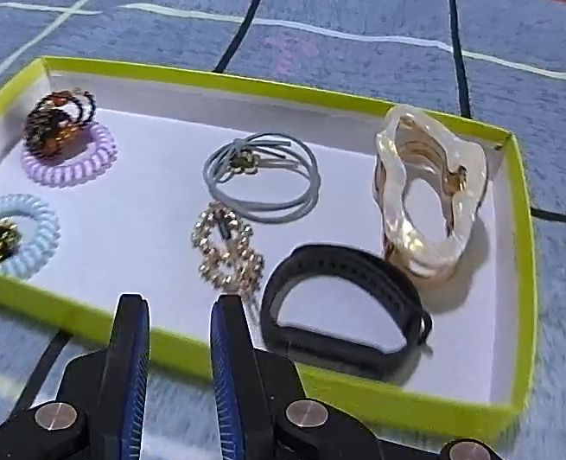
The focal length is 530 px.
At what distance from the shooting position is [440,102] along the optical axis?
1.060ft

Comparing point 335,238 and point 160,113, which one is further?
point 160,113

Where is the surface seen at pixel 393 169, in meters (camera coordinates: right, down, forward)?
(0.048, -0.025, 0.224)

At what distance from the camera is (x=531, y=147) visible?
0.298 meters

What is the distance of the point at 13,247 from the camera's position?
0.730 ft

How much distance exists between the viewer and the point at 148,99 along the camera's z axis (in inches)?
11.51

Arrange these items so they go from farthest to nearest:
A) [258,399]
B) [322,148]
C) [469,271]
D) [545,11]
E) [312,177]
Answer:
[545,11] → [322,148] → [312,177] → [469,271] → [258,399]

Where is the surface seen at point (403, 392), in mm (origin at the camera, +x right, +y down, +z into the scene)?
(40, 52, 162)

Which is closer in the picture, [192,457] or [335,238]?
[192,457]

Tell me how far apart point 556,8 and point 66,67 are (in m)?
0.424

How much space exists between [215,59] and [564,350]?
10.97 inches

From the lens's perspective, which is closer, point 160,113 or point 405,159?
point 405,159

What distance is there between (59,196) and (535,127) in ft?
0.946

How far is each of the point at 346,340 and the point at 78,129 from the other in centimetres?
18.5

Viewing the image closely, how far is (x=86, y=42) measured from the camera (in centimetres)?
36.2

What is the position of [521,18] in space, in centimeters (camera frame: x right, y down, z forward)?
(21.5, -17.3, 40.3)

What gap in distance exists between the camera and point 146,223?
0.243m

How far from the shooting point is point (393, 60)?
0.354 meters

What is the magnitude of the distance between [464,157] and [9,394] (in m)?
0.214

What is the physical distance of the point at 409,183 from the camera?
26.5cm

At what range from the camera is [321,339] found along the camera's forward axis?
18.7cm

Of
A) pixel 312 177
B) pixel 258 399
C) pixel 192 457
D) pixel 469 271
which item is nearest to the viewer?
pixel 258 399

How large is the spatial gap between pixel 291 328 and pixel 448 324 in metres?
0.071
